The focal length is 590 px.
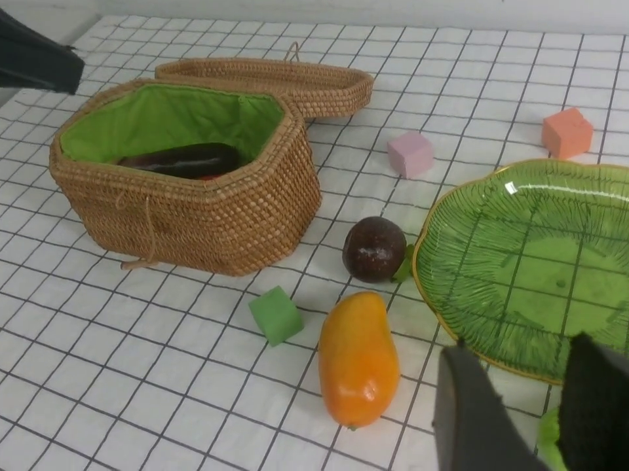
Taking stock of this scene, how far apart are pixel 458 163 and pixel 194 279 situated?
0.32 m

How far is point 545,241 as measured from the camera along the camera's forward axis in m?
0.57

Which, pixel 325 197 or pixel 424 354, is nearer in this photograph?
pixel 424 354

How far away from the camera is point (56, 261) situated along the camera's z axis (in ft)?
2.25

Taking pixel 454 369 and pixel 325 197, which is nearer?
pixel 454 369

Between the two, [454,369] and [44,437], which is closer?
[454,369]

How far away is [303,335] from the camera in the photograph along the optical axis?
0.55 m

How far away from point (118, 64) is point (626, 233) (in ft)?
2.65

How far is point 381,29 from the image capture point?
906mm

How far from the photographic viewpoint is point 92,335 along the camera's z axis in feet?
1.96

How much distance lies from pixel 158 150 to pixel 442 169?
0.32 metres

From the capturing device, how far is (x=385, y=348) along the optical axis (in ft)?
1.54

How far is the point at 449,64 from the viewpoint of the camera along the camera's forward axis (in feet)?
2.65

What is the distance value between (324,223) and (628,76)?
15.79 inches

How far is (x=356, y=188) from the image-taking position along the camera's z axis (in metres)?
0.68

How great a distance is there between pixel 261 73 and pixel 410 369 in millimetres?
442

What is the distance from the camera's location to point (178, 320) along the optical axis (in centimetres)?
58.8

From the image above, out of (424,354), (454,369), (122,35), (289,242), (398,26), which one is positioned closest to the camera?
(454,369)

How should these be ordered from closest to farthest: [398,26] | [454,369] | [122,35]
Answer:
[454,369], [398,26], [122,35]

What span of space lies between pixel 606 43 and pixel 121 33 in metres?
0.80

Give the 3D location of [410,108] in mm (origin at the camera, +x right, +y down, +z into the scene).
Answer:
(121, -160, 759)

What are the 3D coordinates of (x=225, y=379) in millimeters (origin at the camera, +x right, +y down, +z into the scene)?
(-80, 130, 532)

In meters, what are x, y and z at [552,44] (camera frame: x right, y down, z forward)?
(0.307, -0.247, 0.792)
